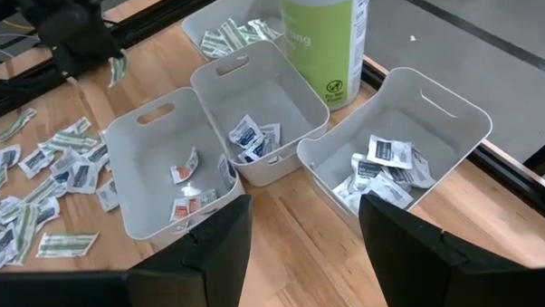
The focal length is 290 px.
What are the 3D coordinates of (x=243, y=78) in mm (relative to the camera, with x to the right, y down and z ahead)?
(-47, -125, 488)

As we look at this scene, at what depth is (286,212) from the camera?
38.8 centimetres

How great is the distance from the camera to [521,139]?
125.7 cm

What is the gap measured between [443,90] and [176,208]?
14.92 inches

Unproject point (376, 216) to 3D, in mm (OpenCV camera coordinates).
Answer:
(32, 19, 89)

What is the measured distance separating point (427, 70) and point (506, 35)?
1.686 feet

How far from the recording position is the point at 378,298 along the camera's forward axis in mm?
317

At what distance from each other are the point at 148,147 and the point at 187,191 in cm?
10.8

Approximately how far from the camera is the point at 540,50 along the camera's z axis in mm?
1492

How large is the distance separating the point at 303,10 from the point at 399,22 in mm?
1798

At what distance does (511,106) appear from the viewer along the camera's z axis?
134.9 centimetres

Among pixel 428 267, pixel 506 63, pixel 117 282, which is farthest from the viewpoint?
pixel 506 63

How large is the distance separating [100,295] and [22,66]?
2.806ft

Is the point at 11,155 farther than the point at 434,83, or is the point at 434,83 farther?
the point at 11,155

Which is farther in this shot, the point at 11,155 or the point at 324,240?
the point at 11,155

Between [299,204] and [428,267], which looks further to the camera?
[299,204]

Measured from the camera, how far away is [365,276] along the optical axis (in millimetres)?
331

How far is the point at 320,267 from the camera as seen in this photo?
345 millimetres

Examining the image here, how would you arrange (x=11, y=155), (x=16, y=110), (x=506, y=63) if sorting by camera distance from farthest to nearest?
(x=506, y=63) → (x=16, y=110) → (x=11, y=155)

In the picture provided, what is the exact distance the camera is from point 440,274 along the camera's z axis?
0.059 metres

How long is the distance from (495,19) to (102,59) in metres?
2.059

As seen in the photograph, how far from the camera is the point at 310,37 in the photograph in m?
0.344

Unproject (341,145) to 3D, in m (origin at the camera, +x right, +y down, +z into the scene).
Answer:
(0.099, -0.012, 0.416)
